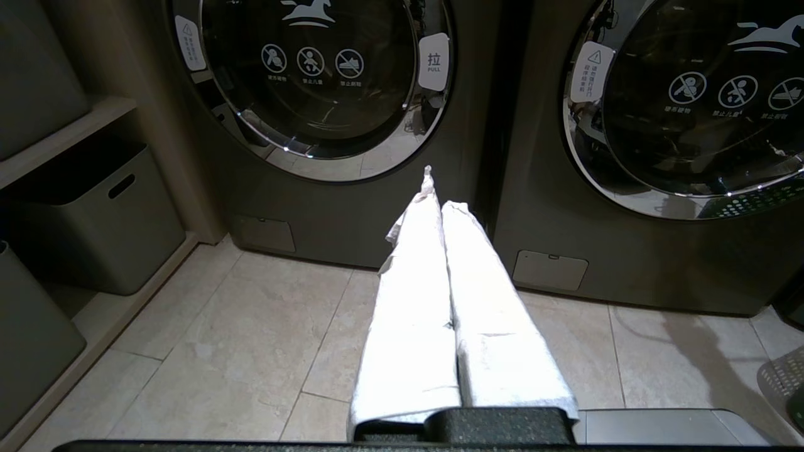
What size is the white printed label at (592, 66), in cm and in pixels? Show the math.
Real size ≈ 9.4 cm
Opposite edges: (582, 101), (599, 44)
Apparent size = √((599 - 582)² + (101 - 44)²) = 59 px
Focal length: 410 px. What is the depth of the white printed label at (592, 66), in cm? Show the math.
Distance from the camera = focal length · real size / apparent size = 410 · 9.4 / 59 = 65.3 cm
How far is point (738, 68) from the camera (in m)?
0.647
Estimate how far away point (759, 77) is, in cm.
64.9
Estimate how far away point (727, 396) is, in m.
0.851
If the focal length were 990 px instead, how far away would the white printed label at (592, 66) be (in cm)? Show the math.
Distance from the camera = focal length · real size / apparent size = 990 · 9.4 / 59 = 157.7 cm
